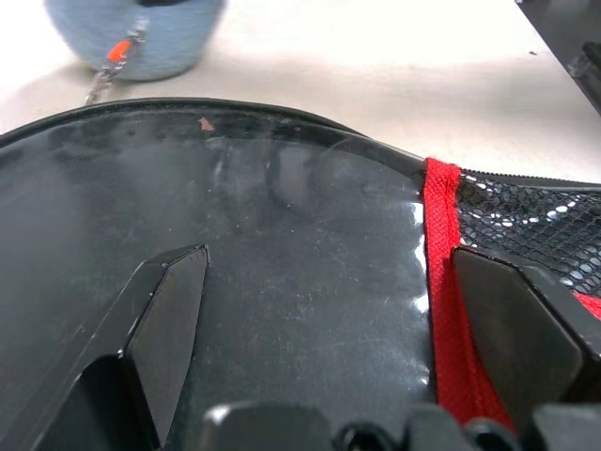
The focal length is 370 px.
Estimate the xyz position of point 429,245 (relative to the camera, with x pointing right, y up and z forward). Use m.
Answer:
(0.039, -0.006, 0.113)

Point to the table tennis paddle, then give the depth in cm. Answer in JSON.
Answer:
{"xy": [235, 262], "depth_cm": 11.2}

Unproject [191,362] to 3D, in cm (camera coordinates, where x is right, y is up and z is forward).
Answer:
(-2.8, -3.5, 9.4)

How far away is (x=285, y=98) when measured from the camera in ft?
0.623

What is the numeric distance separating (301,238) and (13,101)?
0.591 feet

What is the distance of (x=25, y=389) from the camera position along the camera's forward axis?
0.088 m

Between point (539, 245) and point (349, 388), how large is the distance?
73 millimetres

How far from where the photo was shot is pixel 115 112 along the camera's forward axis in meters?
0.148

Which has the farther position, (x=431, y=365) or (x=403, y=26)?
(x=403, y=26)

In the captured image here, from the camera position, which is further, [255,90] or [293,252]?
[255,90]

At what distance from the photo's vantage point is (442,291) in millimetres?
104

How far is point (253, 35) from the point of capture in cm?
23.6

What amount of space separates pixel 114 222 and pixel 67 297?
1.13 inches

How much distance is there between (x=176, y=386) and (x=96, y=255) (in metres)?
0.058

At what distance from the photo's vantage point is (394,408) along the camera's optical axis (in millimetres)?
88

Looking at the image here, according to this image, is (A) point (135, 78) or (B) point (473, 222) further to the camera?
(A) point (135, 78)

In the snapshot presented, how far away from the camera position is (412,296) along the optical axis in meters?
0.105

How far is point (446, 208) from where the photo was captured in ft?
0.397
